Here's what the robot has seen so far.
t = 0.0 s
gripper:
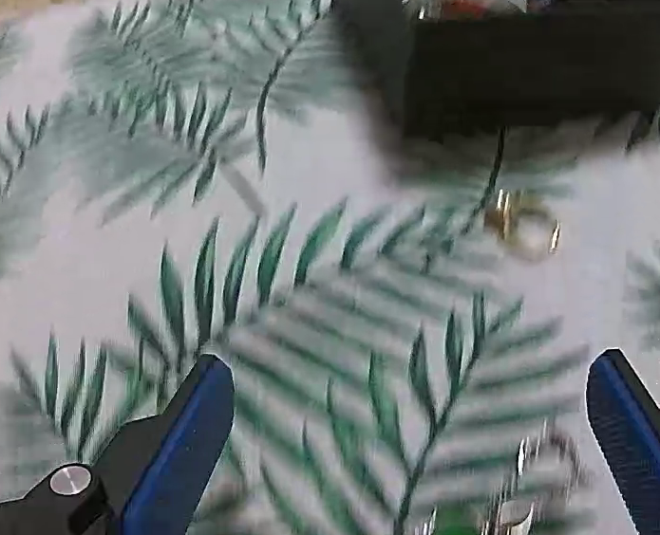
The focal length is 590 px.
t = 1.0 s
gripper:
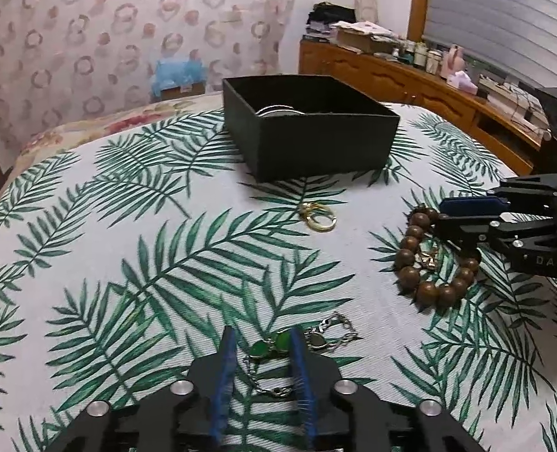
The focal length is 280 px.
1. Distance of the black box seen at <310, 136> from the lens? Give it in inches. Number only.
8.0
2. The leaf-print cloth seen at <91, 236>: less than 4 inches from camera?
no
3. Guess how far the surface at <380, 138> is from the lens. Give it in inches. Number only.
8.9
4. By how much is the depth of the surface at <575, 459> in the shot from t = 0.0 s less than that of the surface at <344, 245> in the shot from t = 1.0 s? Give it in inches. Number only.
1.4
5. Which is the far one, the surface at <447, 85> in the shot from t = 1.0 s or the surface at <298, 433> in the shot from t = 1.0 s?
surface at <447, 85> in the shot from t = 1.0 s
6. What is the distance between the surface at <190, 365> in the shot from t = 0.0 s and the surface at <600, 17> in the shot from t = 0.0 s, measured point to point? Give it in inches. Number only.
7.2
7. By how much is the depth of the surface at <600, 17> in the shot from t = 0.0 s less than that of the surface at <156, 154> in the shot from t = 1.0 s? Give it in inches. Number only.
2.8
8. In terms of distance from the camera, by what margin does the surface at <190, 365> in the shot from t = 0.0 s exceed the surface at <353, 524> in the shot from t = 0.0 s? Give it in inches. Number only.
1.1
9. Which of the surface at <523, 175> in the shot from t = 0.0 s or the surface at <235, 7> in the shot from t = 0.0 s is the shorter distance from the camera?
surface at <523, 175> in the shot from t = 0.0 s
